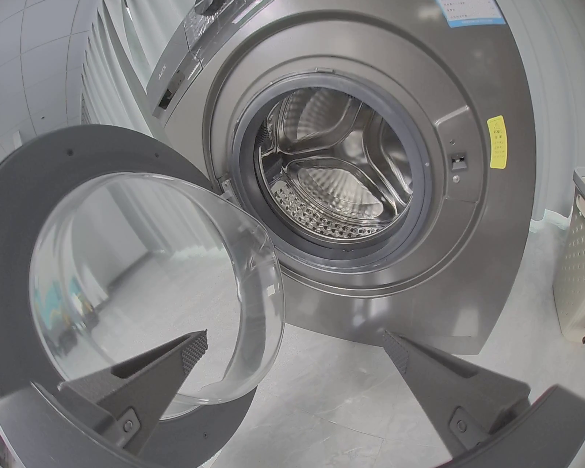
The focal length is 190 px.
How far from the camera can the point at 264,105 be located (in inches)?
9.08

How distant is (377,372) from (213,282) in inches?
43.46

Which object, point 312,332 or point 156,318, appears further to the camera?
point 156,318

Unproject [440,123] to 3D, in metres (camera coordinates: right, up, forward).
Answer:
(0.151, 0.114, 0.148)

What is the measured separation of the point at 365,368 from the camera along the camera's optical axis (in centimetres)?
41.3

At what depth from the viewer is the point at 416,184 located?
0.632 ft

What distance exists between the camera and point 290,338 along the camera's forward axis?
59.8 cm

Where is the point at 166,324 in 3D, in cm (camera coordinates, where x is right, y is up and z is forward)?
(-76.3, -54.5, 95.4)

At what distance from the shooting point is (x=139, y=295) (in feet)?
4.83

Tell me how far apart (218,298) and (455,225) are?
3.595 ft

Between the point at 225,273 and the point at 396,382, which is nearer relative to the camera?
the point at 396,382

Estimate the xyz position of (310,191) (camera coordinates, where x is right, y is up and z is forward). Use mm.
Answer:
(59, 137, 601)

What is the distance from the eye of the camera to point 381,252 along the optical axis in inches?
10.40

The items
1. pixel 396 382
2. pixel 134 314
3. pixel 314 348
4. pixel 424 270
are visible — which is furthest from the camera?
pixel 134 314

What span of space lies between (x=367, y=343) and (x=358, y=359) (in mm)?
51

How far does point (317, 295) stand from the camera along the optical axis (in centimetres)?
40.5

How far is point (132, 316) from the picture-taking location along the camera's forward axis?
1168 mm

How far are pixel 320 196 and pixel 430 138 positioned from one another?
430 millimetres

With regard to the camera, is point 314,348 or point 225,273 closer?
point 314,348

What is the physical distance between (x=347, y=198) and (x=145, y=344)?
1.30 metres

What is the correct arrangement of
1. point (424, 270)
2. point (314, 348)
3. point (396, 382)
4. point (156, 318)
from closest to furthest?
point (424, 270) < point (396, 382) < point (314, 348) < point (156, 318)

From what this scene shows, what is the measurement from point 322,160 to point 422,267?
1.320 ft

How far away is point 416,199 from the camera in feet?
0.66
